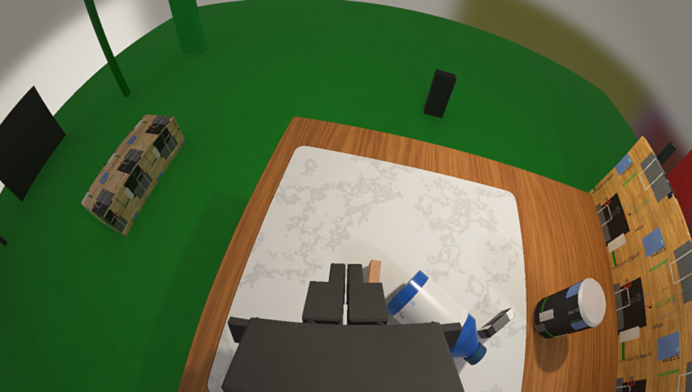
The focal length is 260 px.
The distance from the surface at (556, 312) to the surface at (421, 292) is 23 centimeters.
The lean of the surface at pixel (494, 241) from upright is 90°.
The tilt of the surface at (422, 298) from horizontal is 7°.
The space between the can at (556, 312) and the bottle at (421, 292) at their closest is 13 centimeters.
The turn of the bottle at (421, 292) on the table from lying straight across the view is 46°.
